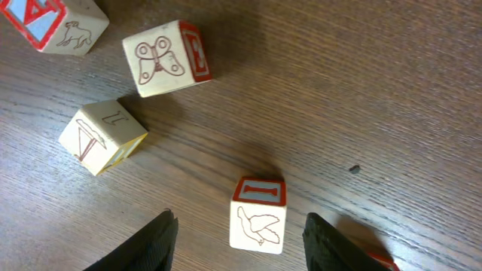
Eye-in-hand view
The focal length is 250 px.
Suppose the bird block seen at (258, 200) is rotated so it points at the red-lettered wooden cube seen at (163, 50). Does it then point left or right in the camera's view?
left
If this photo were turned upside down, would the red-lettered wooden cube seen at (163, 50) show up to the right or left of the bird block seen at (258, 200)?
right
